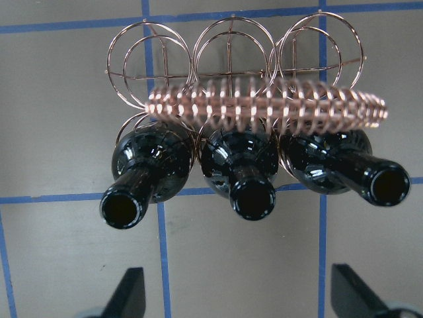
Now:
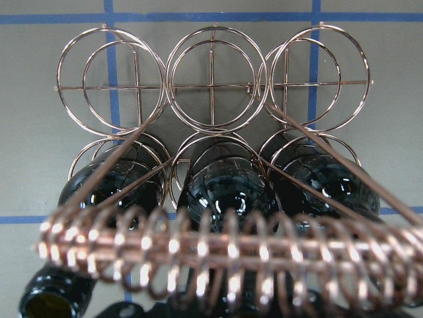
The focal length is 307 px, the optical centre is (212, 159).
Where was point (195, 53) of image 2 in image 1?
[215, 47]
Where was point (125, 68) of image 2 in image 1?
[155, 61]
